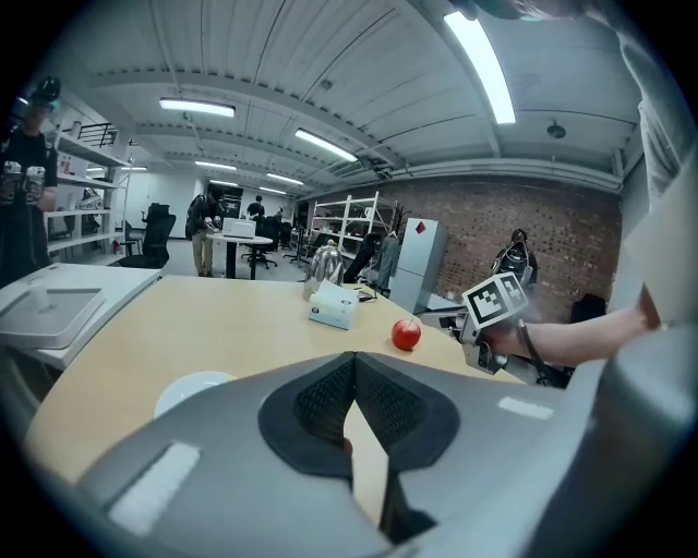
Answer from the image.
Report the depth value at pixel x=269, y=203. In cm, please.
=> Depth: 465.3 centimeters.
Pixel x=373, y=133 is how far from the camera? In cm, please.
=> The camera is 226.4 centimeters from pixel x=373, y=133.
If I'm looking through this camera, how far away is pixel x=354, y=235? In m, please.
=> Somewhere near 3.777 meters.
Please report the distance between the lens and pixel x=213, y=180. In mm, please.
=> 4029 millimeters from the camera.
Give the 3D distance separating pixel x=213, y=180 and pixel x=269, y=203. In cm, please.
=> About 225.2 centimeters.
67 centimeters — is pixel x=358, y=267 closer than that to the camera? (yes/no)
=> no
